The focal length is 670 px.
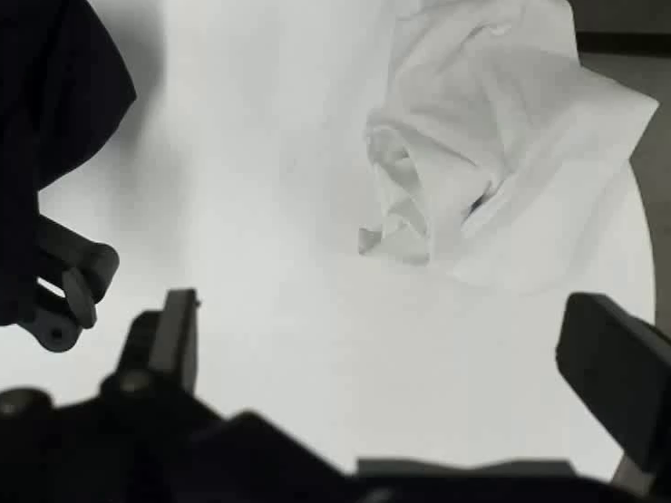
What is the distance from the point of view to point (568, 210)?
593mm

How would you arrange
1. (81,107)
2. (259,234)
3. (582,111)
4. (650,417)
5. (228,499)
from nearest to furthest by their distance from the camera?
(228,499) → (650,417) → (81,107) → (582,111) → (259,234)

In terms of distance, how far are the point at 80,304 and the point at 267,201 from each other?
259 millimetres

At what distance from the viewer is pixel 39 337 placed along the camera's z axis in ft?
1.218

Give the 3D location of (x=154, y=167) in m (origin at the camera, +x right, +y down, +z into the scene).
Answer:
(-0.164, -0.077, 0.586)

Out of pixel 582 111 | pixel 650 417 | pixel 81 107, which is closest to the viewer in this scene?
pixel 650 417

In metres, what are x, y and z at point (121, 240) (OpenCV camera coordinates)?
(-0.200, -0.010, 0.604)

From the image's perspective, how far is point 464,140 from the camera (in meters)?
0.541

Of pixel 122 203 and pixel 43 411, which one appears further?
pixel 122 203

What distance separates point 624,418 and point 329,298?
501mm

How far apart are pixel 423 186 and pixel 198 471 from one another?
0.438 metres

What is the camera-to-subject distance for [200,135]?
582mm

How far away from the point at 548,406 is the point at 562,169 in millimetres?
255

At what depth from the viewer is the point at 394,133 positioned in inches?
21.46

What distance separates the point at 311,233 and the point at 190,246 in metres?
0.114

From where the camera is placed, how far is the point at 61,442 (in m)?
0.103

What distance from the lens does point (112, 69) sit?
0.443 metres

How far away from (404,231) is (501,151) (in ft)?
0.329

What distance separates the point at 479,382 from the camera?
683mm

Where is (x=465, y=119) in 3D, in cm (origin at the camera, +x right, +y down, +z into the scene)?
(10.3, -10.7, 55.0)

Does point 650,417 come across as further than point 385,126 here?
No

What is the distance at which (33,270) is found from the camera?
34.7 centimetres
